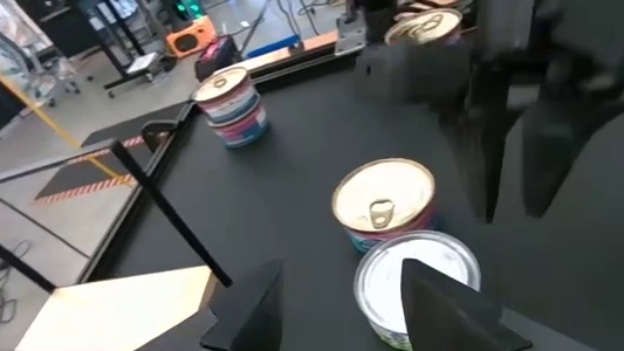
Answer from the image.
1. How far the fingers are from the gold-lidded tin at x=382, y=198? Report lengths in m. No need to be exact.
0.22 m
2. Do we move right or left to line up with the silver-lidded tin at x=434, y=247?
right
3. From the tips of the fingers, how far forward along the approach axis is the silver-lidded tin at x=434, y=247? Report lengths in m. No need to be exact.
0.16 m
